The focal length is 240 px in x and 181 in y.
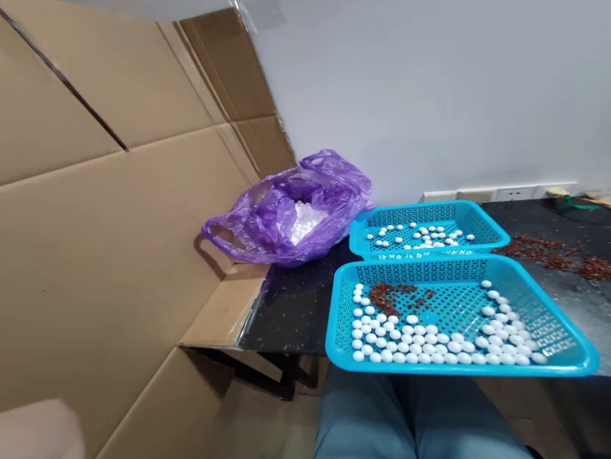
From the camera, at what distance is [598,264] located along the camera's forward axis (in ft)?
1.072

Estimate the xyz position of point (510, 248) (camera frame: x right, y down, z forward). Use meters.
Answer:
(0.400, 0.049, 0.409)

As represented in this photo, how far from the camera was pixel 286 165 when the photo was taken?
617mm

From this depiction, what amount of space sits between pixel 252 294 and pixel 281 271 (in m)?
0.083

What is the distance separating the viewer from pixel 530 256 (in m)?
0.383

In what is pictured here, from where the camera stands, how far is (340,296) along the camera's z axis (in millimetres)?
359

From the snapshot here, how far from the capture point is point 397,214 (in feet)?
1.842

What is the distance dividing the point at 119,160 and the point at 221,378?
55.3 cm

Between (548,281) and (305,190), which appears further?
(305,190)

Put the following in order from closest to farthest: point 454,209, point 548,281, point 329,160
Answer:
point 548,281 → point 454,209 → point 329,160

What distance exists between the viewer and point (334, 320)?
31.5 centimetres

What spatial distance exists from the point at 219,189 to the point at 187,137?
0.457 feet

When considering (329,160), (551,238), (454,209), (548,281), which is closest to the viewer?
(548,281)

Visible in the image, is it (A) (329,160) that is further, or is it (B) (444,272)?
(A) (329,160)

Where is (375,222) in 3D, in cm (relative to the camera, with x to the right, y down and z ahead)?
(17.7, -2.4, 57.2)

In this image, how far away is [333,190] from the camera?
57.6cm

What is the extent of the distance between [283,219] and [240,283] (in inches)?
8.10

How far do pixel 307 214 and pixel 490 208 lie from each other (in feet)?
1.585

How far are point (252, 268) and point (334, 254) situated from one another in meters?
0.192

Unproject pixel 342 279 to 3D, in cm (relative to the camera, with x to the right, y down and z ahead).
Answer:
(6.2, 11.2, 38.7)

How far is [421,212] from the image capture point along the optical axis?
54.8 cm

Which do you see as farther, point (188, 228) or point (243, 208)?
point (243, 208)

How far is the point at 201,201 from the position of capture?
20.08 inches
